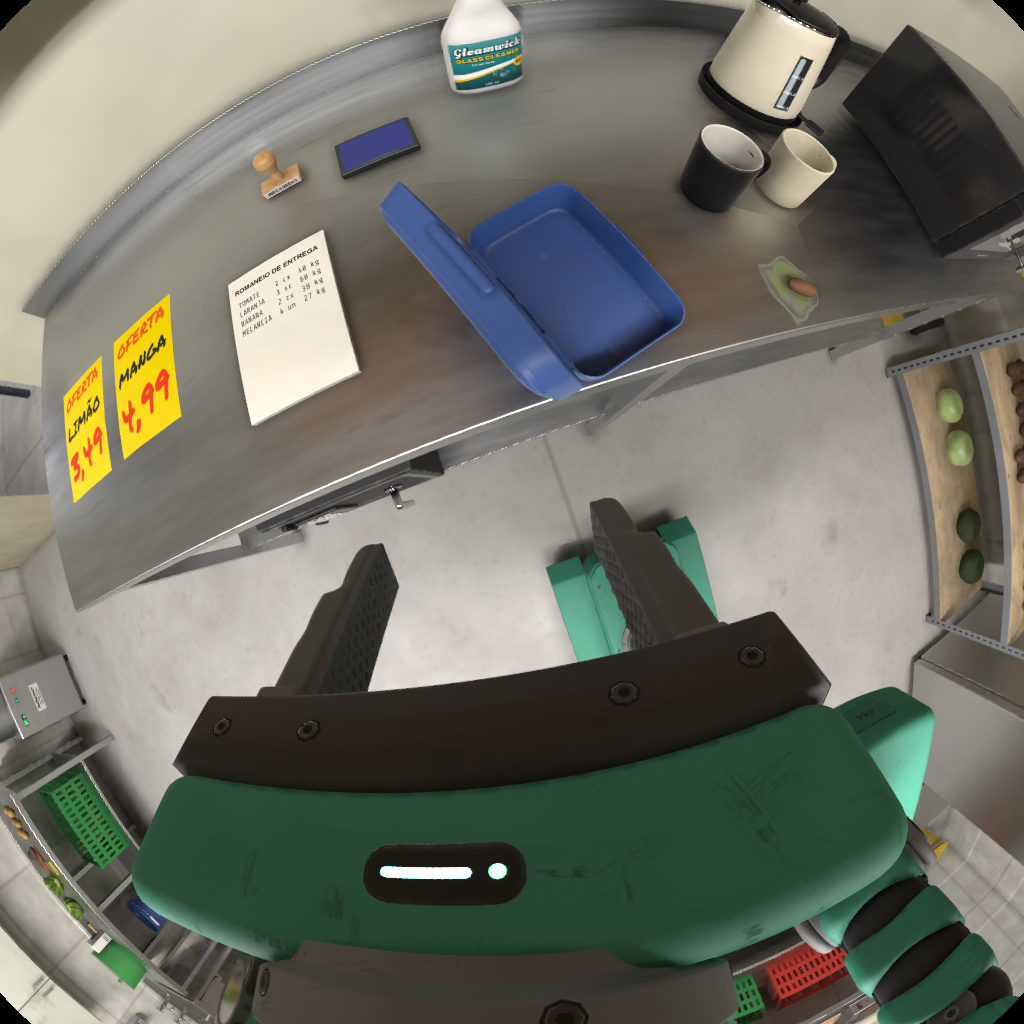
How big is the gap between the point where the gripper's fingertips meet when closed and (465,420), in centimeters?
29.2

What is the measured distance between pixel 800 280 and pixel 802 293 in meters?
0.017

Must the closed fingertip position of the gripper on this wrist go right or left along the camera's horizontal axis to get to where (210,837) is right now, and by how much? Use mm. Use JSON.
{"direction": "left", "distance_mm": 35}

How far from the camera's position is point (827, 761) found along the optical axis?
0.114ft

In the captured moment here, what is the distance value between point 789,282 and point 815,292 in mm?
39

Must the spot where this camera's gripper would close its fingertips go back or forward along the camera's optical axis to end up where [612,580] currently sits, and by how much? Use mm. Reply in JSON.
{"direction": "back", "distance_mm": 29}

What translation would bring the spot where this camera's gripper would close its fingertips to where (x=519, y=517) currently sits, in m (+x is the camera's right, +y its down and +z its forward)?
(0.032, 0.005, 1.176)

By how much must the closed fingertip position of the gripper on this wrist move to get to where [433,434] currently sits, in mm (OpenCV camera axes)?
(-72, -92, 271)

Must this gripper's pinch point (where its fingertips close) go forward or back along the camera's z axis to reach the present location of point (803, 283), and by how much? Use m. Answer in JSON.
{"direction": "forward", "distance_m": 0.221}

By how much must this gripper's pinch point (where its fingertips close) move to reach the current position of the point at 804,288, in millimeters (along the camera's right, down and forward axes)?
(361, -282, 224)

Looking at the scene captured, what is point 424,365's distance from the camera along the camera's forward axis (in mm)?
419

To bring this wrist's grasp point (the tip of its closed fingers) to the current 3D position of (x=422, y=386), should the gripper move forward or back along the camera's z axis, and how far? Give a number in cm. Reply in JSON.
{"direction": "forward", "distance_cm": 26.9}

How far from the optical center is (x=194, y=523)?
442 millimetres

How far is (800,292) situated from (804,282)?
0.047ft

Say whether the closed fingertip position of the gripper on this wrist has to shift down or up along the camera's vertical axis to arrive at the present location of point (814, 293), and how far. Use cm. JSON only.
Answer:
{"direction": "up", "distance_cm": 28.1}

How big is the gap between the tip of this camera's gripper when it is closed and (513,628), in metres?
1.254

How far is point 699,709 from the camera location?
0.162 feet

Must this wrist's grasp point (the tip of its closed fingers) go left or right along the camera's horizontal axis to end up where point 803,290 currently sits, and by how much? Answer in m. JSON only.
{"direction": "right", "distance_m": 0.361}

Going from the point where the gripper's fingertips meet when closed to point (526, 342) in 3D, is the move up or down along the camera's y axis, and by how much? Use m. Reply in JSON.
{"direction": "up", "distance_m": 0.115}

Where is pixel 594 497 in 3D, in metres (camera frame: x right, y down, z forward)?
(0.259, -0.046, 1.315)
